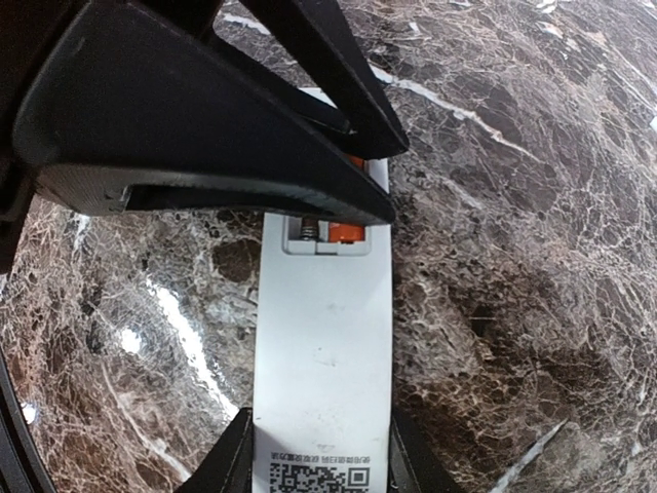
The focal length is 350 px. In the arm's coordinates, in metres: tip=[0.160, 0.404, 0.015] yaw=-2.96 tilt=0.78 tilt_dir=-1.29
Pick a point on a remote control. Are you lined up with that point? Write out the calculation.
Remote control: pixel (323, 349)
Going straight down, the gripper lands at: (320, 426)
Offset right in the picture ≈ 0.002 m
Offset up in the picture ≈ 0.023 m
Picture right, in the arm's axes = (cos(yaw), sin(yaw)) = (cos(-2.96), sin(-2.96)) = (-0.984, -0.181)
Picture up, in the arm's axes = (-sin(yaw), cos(yaw)) = (0.181, -0.984)
Move = offset right · picture right + offset up · picture up = 0.002 · (-0.984, -0.181) + 0.023 · (0.181, -0.984) = (0.002, -0.023) m
Target = tip + move = (0.160, 0.404) + (0.002, -0.023) = (0.162, 0.381) m
Distance to move = √(0.002² + (-0.023)²) = 0.023 m
Lined up (within 0.02 m)? 0.023 ≥ 0.02, so no
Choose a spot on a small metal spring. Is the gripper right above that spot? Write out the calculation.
Small metal spring: pixel (306, 231)
Going straight down, the gripper lands at: (320, 426)
Offset right in the picture ≈ -0.002 m
Offset up in the picture ≈ 0.054 m
Picture right, in the arm's axes = (cos(yaw), sin(yaw)) = (cos(-2.96), sin(-2.96)) = (-0.984, -0.181)
Picture up, in the arm's axes = (-sin(yaw), cos(yaw)) = (0.181, -0.984)
Move = offset right · picture right + offset up · picture up = -0.002 · (-0.984, -0.181) + 0.054 · (0.181, -0.984) = (0.012, -0.053) m
Target = tip + move = (0.160, 0.404) + (0.012, -0.053) = (0.172, 0.351) m
Distance to move = √(0.012² + (-0.053)²) = 0.054 m
Lined up (within 0.02 m)? 0.054 ≥ 0.02, so no
